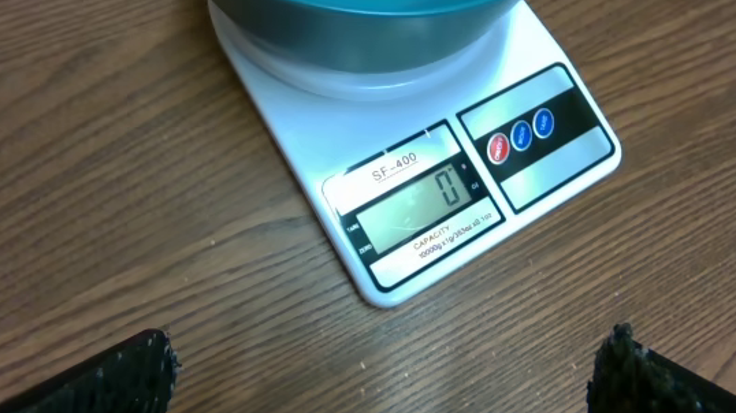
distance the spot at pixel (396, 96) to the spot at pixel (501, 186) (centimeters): 6.5
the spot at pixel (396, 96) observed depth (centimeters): 20.6
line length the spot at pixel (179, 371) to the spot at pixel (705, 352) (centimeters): 24.3
